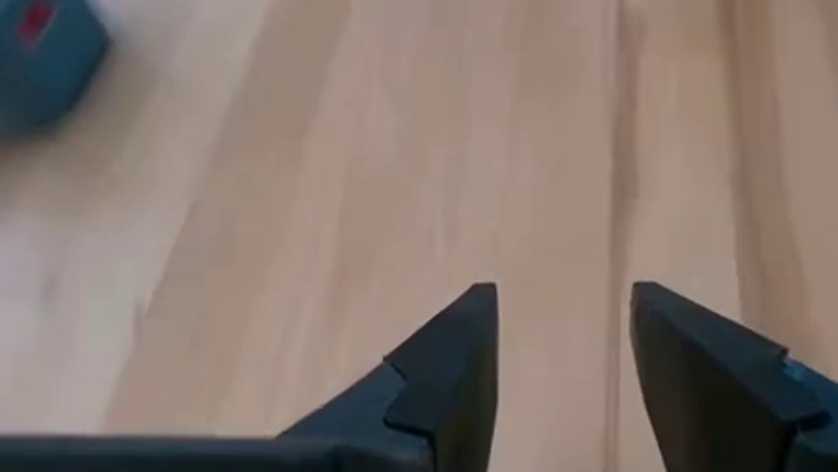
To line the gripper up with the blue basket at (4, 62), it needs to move 237 mm to the left.
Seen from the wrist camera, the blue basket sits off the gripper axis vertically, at 28 mm up.
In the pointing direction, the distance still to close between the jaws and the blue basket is 178 mm.
